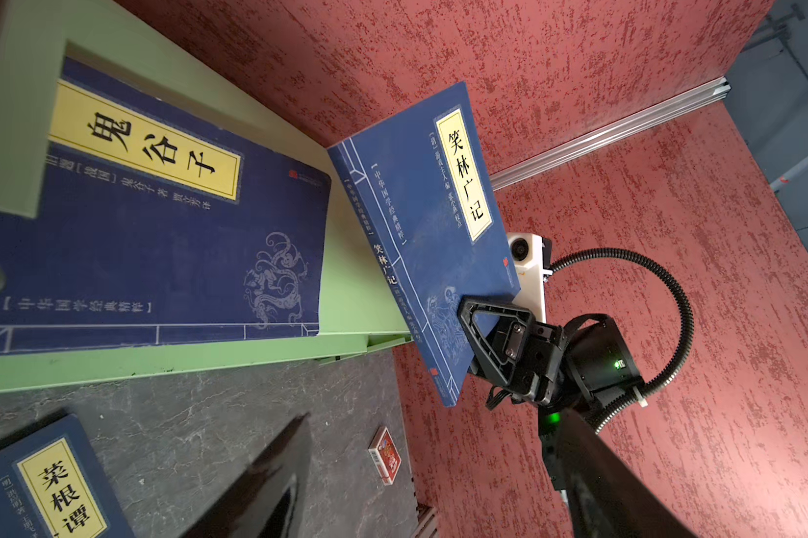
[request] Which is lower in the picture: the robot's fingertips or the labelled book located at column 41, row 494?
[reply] In the picture, the labelled book located at column 41, row 494 appears lower than the robot's fingertips.
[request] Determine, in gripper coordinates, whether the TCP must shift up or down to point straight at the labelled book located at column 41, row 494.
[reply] In the gripper frame, the vertical direction toward the labelled book located at column 41, row 494 is down.
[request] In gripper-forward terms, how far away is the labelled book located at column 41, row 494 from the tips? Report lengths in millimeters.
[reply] 110 mm from the fingertips.
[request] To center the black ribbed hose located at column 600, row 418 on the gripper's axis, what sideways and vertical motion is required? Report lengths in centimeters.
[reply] It's 16.7 cm to the right and 20.6 cm down in the gripper's frame.
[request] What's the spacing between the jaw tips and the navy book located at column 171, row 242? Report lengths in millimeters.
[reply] Close to 171 mm.
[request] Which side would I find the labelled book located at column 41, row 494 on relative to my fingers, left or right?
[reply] Left!
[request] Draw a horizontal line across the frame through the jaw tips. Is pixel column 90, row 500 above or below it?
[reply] In the frame, pixel column 90, row 500 is below the jaw tips.
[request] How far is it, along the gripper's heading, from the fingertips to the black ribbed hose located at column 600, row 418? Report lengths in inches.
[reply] About 6.2 in along the axis.
